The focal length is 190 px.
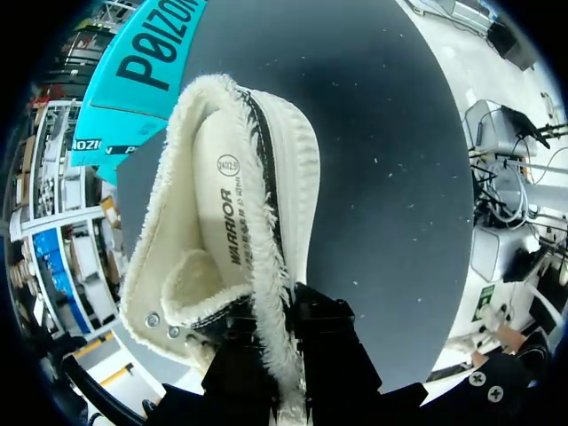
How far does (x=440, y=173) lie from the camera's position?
131 millimetres

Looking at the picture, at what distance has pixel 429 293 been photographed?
146mm

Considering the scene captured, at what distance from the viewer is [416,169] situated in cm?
13.9

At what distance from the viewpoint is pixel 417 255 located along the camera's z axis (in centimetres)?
14.9

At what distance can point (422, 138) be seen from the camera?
132mm

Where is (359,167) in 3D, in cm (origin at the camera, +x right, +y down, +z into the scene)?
(6.4, -4.6, 15.8)

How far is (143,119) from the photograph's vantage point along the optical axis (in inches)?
7.16

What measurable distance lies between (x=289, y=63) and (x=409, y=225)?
21.6 cm

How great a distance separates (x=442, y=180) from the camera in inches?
5.16

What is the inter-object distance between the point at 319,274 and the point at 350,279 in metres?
0.03

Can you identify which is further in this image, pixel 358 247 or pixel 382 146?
pixel 358 247

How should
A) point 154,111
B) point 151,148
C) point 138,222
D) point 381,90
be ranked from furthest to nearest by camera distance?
point 138,222 → point 151,148 → point 154,111 → point 381,90

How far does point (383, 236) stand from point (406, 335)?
13.4 centimetres

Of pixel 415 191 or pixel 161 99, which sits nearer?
pixel 415 191

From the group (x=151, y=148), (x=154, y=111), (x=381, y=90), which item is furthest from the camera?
(x=151, y=148)

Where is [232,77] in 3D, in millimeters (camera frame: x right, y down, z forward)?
(-74, -184, 186)

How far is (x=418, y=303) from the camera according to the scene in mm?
152

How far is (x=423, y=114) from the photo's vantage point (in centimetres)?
12.6

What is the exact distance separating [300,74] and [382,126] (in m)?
0.10

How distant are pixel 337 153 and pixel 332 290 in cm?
13.7

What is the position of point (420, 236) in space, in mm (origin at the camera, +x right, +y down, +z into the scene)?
(124, 17, 146)

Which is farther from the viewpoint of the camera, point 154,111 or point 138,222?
point 138,222

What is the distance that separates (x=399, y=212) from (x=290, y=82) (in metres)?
0.17
